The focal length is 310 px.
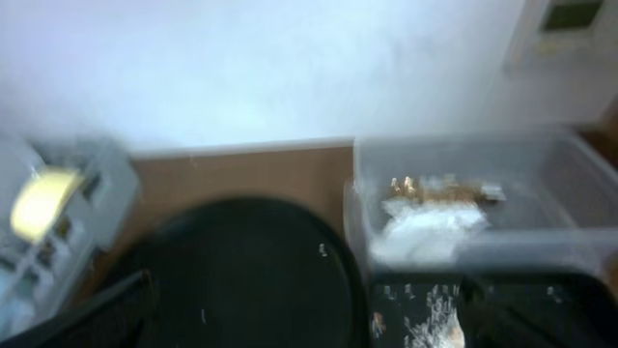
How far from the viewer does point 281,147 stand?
0.653m

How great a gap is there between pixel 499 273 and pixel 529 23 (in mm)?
383

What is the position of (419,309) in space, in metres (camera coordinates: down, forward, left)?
(0.169, 0.386, -0.140)

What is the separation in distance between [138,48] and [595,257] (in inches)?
27.96

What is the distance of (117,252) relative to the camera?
19.27 inches

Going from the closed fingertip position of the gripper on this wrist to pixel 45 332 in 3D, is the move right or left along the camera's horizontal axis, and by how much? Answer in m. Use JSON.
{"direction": "left", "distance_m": 0.049}

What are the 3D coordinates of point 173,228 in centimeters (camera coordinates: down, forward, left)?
(8.9, 50.4, 21.5)

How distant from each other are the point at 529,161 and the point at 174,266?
0.563 meters

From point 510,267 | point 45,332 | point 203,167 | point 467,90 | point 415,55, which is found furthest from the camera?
point 203,167

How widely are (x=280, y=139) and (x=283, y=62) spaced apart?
0.164 metres

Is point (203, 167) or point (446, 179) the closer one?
point (446, 179)

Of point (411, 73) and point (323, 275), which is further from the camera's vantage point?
point (411, 73)

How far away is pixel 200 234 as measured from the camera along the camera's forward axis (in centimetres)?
50.0

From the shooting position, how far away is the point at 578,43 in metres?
0.502

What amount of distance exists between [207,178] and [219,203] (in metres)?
0.102

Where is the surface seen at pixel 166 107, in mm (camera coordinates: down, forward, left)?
(-123, 589, 264)

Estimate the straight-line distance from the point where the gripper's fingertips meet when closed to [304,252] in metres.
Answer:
0.373

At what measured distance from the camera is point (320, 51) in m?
0.517

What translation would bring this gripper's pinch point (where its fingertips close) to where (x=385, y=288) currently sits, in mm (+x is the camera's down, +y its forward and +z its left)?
(114, 309, -103)

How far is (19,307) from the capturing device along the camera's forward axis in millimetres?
357

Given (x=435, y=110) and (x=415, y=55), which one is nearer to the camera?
(x=415, y=55)

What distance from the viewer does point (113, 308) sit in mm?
74

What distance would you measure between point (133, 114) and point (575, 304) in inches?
29.24

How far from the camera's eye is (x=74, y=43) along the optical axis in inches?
19.97

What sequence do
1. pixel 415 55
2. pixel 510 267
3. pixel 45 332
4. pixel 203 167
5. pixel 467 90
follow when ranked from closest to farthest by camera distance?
1. pixel 45 332
2. pixel 510 267
3. pixel 415 55
4. pixel 467 90
5. pixel 203 167

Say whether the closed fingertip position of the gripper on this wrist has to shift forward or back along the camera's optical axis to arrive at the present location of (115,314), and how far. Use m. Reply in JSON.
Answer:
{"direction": "back", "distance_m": 0.020}

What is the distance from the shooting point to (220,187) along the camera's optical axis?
0.584m
